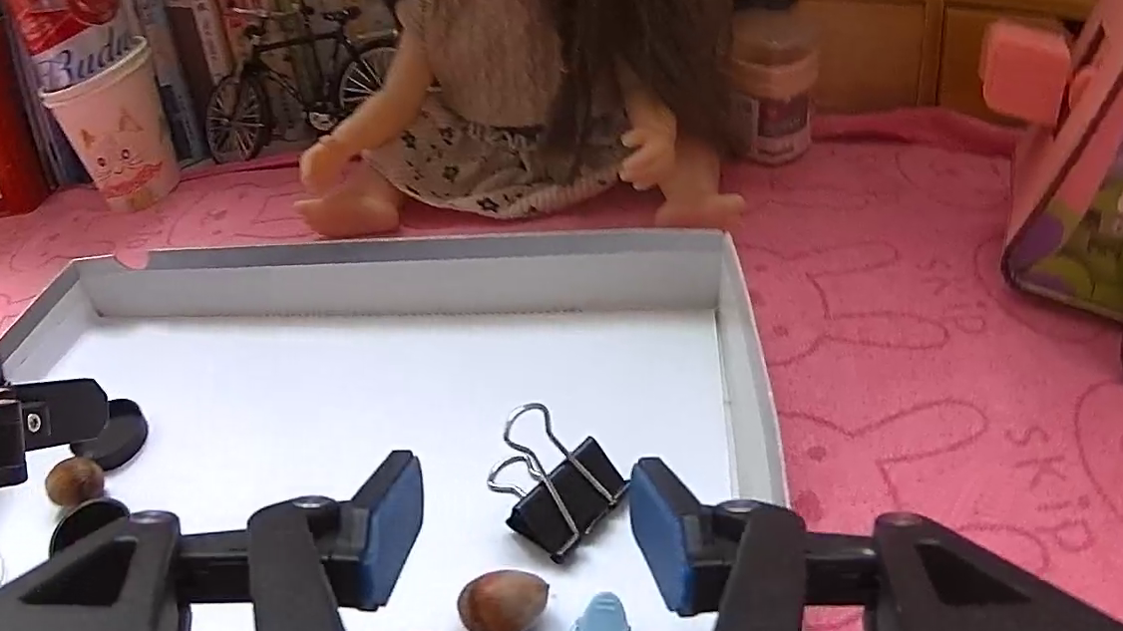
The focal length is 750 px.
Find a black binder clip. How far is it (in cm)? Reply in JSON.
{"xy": [567, 502], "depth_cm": 20.6}
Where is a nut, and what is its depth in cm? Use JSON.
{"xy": [501, 606], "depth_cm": 17.5}
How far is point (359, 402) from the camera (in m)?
0.265
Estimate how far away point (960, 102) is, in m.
0.388
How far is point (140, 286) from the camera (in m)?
0.317
